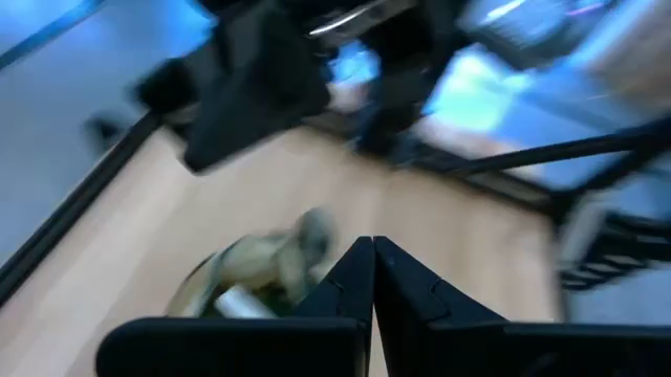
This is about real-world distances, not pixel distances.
distance from point (110,97) to point (73,78) is roughly 8.4 in
Point (299,58) and point (345,303) sit about 4.7 in from each other.
The actual distance between point (229,242) and point (228,325) is close to 17.7 in.
Looking through the camera, point (73,78) is about 63.6 in away.
Relative to the camera, point (228,325) sits at a depth of 1.4 in.
When point (345,303) and point (484,274) are compared by distance to the camera, the closer is point (345,303).
Measured from the camera, the farther of point (110,97) and point (299,58) is point (110,97).
Looking through the camera, point (229,242) is about 18.1 in away.
